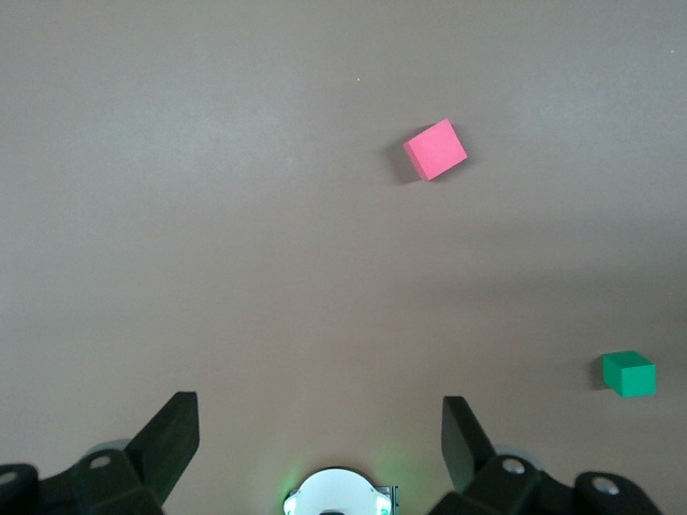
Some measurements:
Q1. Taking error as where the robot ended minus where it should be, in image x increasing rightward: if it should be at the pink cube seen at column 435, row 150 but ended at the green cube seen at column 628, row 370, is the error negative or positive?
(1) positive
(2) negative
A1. 1

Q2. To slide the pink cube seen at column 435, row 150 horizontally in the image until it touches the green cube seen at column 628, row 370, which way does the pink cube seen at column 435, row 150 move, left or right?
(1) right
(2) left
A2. 1

